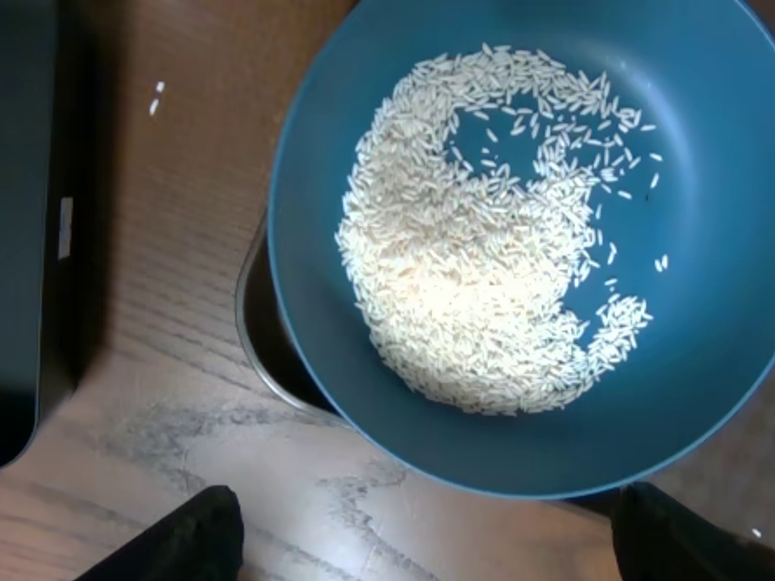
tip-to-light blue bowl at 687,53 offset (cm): right 9.9, up 6.7, forward 16.7
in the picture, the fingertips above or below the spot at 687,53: below
